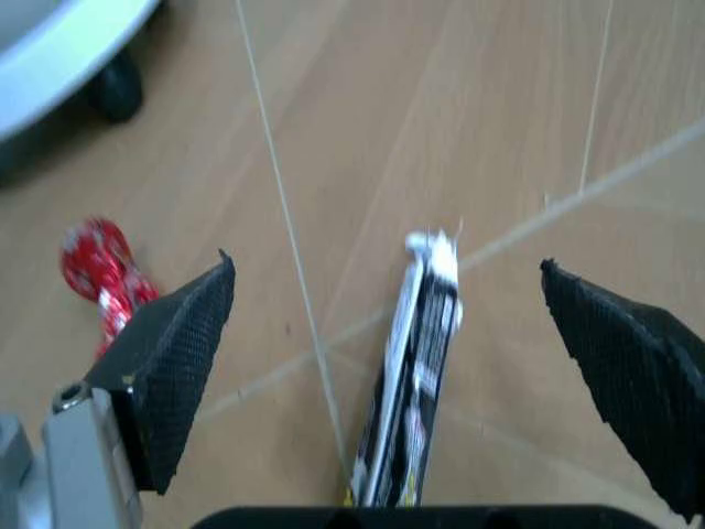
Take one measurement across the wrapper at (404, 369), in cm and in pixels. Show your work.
True size ≈ 3.6 cm
Opposite edges: (383, 364), (442, 378)
Size in pixels = √((442 − 383)² + (378 − 364)²) = 61 px
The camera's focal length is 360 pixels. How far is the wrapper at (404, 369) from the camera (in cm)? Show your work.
Distance from the camera = focal length × true size / size in pixels = 360 × 3.6 / 61 = 21.2 cm
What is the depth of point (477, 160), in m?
0.286
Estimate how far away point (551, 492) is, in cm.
18.2
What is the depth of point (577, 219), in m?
0.242
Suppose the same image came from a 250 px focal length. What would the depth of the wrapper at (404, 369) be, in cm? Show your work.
Distance from the camera = focal length × true size / size in pixels = 250 × 3.6 / 61 = 14.8 cm
